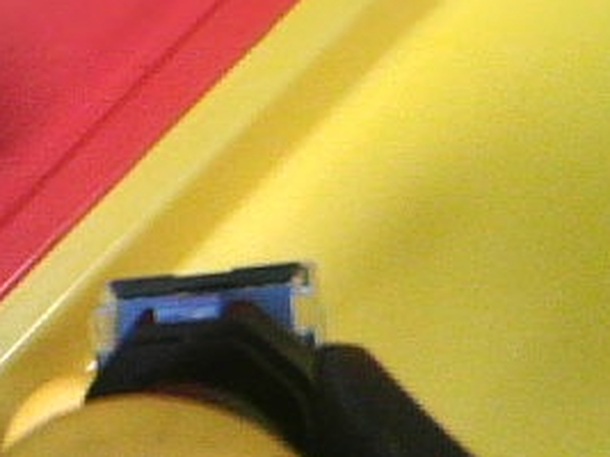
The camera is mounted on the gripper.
Determine the distance from point column 42, row 126 to point column 209, row 250. [inches] 2.5 inches
Report the depth value at point column 291, row 69. [inches] 11.9 inches
Please report the distance between the lens and point column 209, row 250. [inches] 12.7 inches
Guess how far point column 247, row 199 is from the lens. [inches] 12.8 inches
Work out how far point column 291, row 69 is from point column 560, row 403. [inches] 4.4 inches
